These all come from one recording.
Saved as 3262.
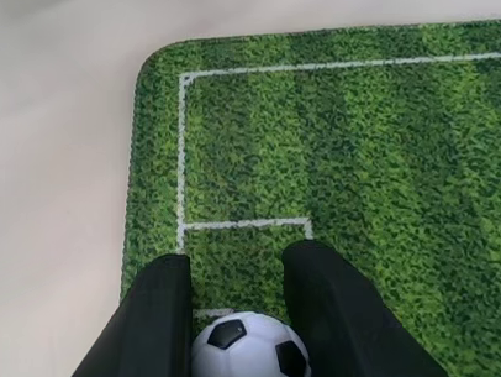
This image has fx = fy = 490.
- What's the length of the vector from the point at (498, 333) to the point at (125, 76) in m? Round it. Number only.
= 0.12
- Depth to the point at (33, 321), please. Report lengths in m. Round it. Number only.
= 0.11
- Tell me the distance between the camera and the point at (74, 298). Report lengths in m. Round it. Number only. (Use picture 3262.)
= 0.11
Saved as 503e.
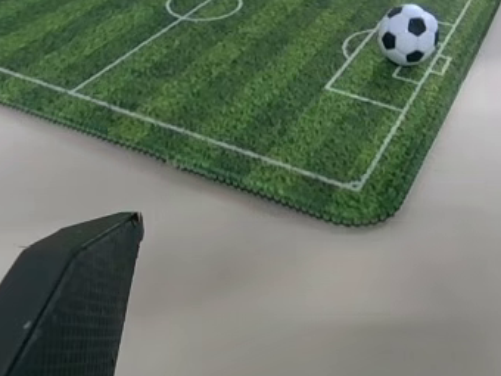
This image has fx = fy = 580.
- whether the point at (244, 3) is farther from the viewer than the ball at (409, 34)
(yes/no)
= Yes.
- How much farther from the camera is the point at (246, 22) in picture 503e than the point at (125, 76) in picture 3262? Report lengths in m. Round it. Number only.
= 0.10
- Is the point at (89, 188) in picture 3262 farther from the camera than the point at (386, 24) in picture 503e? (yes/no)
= No.
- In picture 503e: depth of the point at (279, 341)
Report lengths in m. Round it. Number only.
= 0.13
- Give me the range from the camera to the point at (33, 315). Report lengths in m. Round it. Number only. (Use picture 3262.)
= 0.11
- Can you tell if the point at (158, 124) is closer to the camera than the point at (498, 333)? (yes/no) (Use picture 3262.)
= No.
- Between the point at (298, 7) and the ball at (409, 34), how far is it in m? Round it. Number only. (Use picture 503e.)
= 0.07
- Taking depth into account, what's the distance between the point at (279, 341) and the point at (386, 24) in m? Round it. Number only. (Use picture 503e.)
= 0.14
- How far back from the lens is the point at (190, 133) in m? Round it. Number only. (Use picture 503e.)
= 0.19
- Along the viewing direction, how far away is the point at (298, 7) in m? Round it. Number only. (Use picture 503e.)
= 0.26
